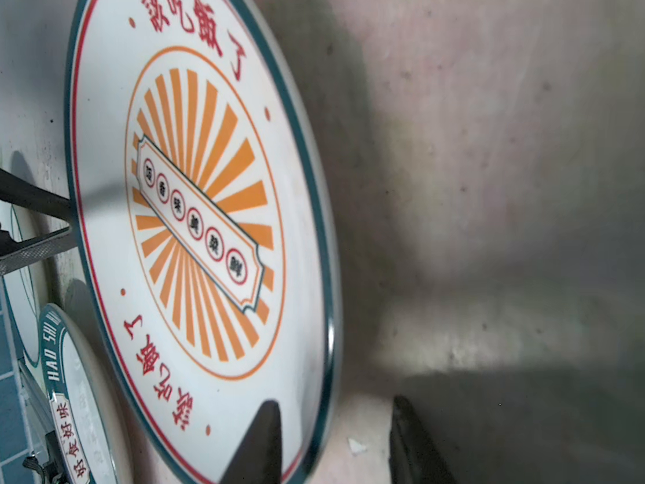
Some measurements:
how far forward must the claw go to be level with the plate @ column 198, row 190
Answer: Close to 5.8 cm.
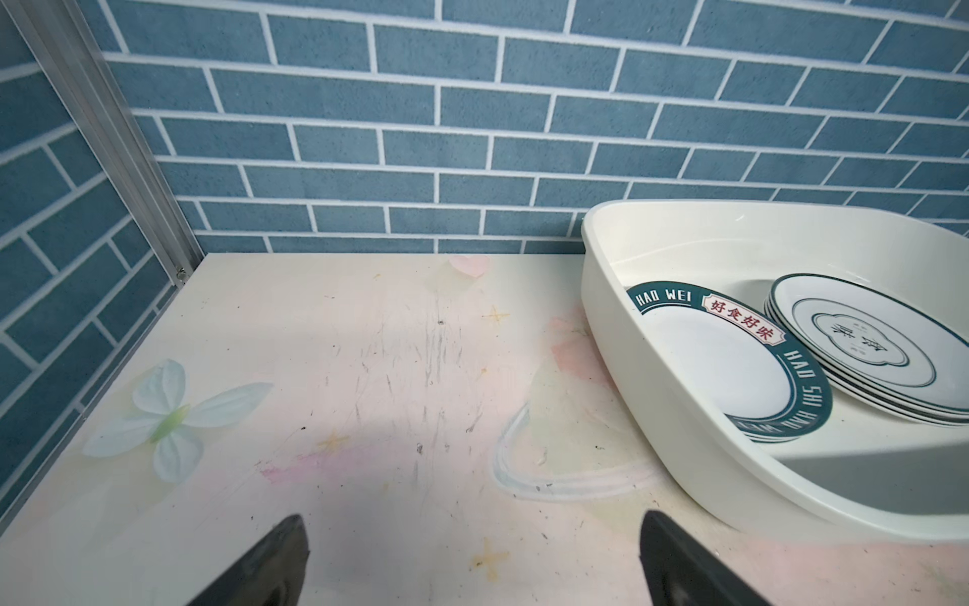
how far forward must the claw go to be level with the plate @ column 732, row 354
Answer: Close to 21.3 cm.
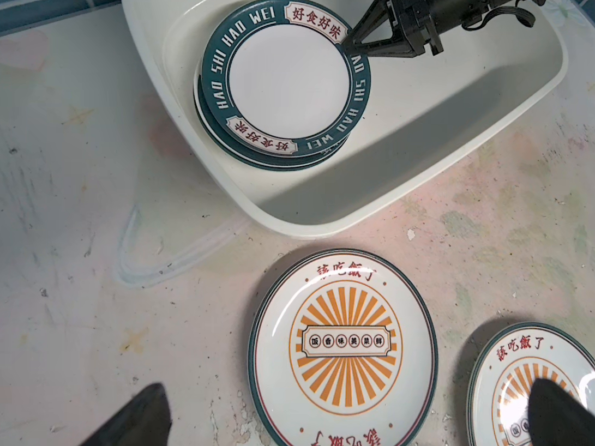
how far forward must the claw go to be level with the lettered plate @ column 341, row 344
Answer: Close to 18.4 cm.
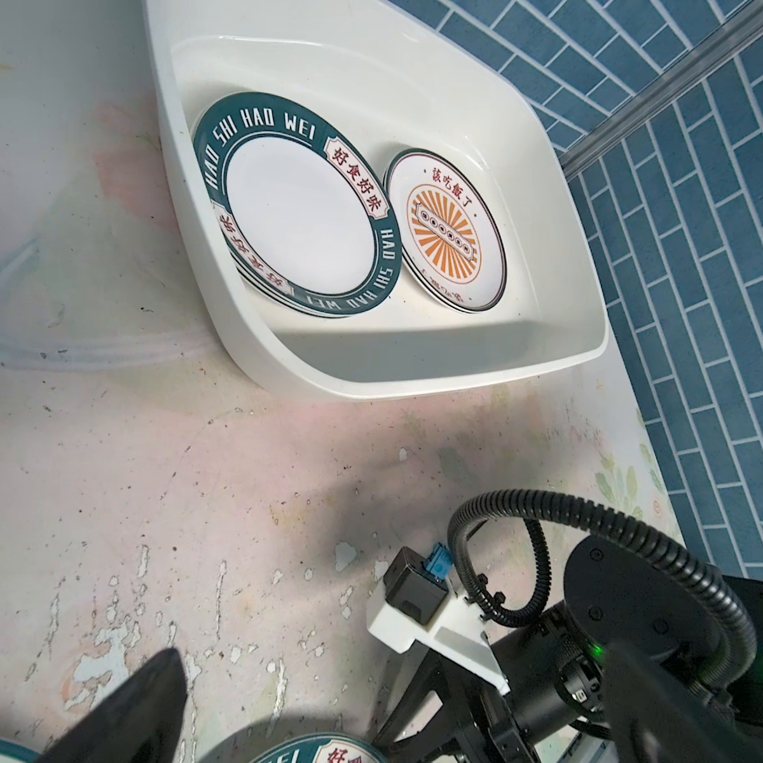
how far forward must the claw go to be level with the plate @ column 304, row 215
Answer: Close to 31.7 cm.
